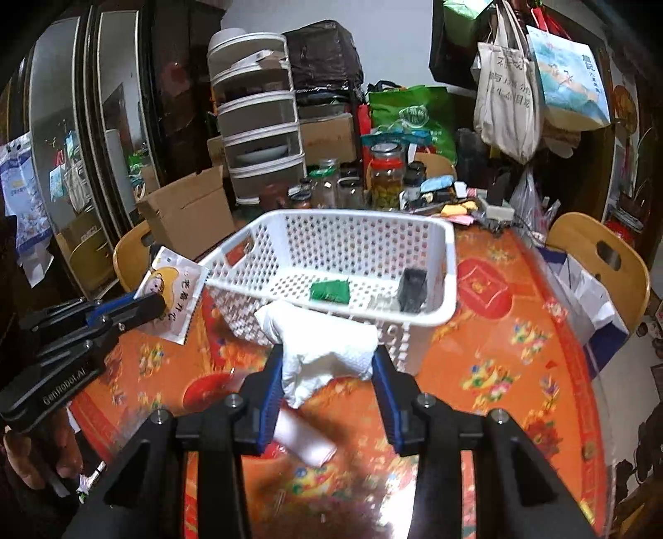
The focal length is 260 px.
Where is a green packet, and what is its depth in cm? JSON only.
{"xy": [330, 290], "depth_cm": 39.3}
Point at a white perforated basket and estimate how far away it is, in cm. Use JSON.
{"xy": [450, 265], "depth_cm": 23.7}
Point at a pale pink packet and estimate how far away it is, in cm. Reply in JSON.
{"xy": [305, 440], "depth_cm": 20.9}
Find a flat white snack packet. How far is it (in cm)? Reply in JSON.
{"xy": [174, 290], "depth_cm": 16.6}
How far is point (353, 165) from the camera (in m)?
1.028
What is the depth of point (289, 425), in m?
0.222
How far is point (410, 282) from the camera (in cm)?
31.1
